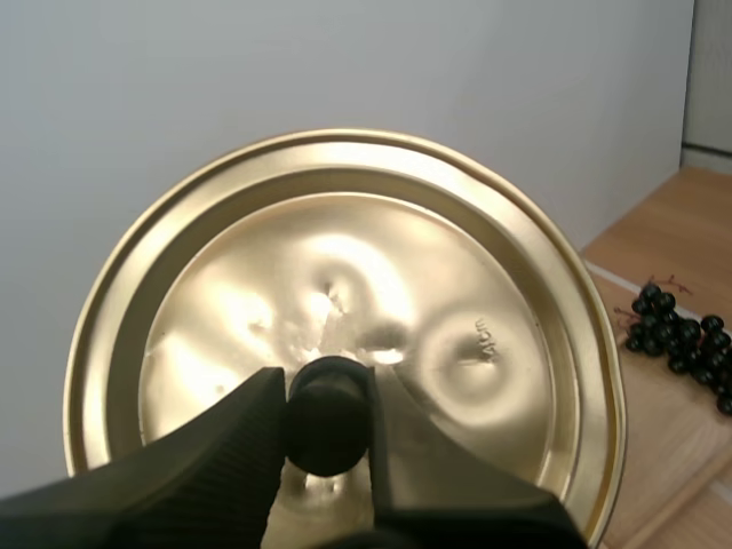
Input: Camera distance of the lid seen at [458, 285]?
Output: about 0.140 m
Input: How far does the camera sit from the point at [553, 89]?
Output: about 0.506 m
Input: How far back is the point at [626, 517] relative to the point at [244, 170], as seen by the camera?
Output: about 0.290 m
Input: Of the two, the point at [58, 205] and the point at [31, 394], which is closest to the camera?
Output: the point at [58, 205]
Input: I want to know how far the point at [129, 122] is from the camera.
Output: about 0.305 m
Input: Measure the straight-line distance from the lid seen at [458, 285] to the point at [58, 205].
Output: about 0.299 m
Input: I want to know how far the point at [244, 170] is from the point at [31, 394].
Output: about 0.349 m
